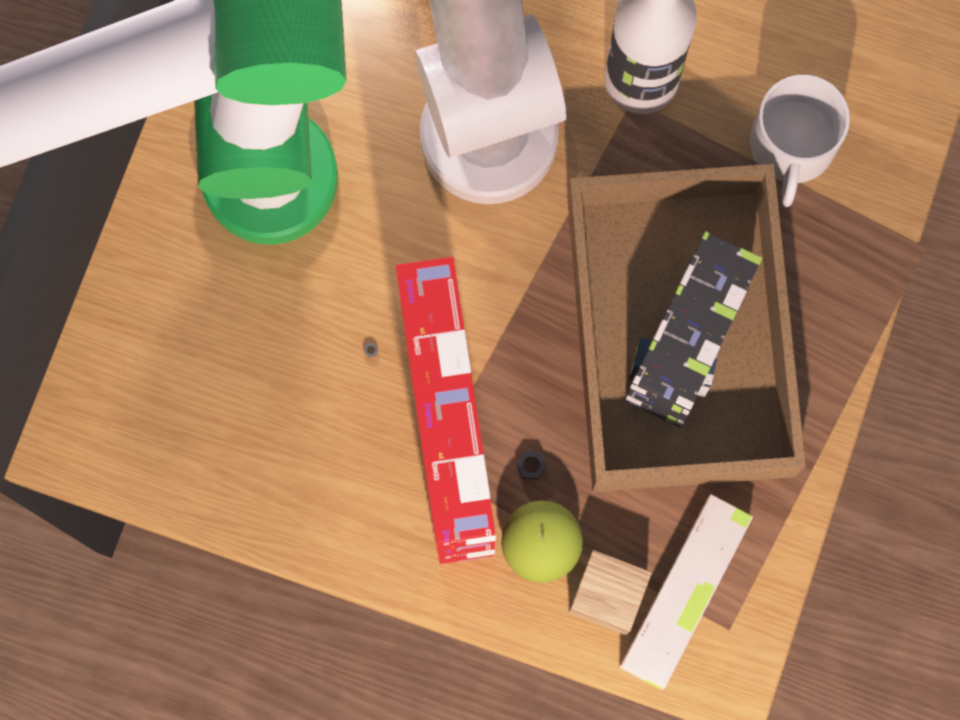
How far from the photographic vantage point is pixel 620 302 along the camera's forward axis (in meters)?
2.165

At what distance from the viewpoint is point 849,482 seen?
280.3cm

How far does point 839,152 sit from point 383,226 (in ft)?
1.543

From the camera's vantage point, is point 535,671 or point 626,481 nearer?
point 626,481

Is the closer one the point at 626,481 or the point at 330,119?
the point at 626,481

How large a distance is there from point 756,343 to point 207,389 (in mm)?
549

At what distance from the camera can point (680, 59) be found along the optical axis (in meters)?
2.074

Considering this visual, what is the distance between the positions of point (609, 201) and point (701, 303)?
179 millimetres

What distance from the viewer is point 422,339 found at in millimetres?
1967

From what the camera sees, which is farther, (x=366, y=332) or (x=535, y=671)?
(x=535, y=671)

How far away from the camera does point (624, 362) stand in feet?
7.063

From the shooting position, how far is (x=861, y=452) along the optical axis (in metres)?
2.811

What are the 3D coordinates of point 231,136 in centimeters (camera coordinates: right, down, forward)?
(-22.3, -20.1, 194.1)

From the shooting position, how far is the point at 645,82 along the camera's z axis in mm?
2109

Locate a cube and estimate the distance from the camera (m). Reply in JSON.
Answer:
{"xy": [610, 592], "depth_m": 2.052}

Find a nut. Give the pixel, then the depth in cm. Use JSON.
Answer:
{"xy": [528, 456], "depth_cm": 212.3}

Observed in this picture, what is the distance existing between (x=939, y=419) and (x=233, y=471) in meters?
1.086

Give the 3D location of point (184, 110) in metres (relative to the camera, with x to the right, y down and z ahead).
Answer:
(-0.302, -0.255, 2.208)

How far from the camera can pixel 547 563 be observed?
205.0 cm
